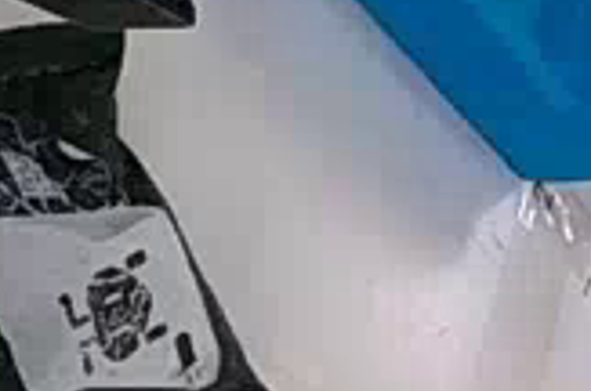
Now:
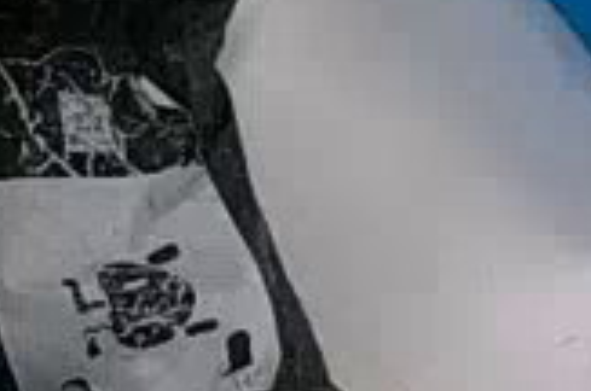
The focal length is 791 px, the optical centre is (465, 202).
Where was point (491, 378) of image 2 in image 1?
[381, 371]
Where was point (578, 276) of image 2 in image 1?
[443, 276]
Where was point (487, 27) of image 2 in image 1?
[343, 66]
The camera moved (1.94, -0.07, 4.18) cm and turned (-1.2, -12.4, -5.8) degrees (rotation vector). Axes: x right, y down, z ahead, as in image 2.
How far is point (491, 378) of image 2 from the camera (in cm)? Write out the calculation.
Match in image 1: (381, 371)
Lens distortion: small
With the camera's turn undone = (381, 371) rotated by (1.2, 12.4, 5.8) degrees = (537, 353)
Parallax in x = 537 − 491 = 46 px
Pixels from centre = 537 − 465 = 72 px
Depth = (focal length × move right − pixels from centre × move ahead) ÷ parallax = (791 × 1.94 − 72 × 4.18) ÷ 46 = (1534.54 − 300.96) ÷ 46 = 1233.58 ÷ 46 = 26.8 cm
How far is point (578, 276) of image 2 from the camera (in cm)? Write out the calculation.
Match in image 1: (443, 276)
Lens distortion: small
With the camera's turn undone = (443, 276) rotated by (1.2, 12.4, 5.8) degrees = (609, 267)
Parallax in x = 609 − 578 = 31 px
Pixels from centre = 609 − 465 = 144 px
Depth = (focal length × move right − pixels from centre × move ahead) ÷ parallax = (791 × 1.94 − 144 × 4.18) ÷ 31 = (1534.54 − 601.92) ÷ 31 = 932.62 ÷ 31 = 30.1 cm
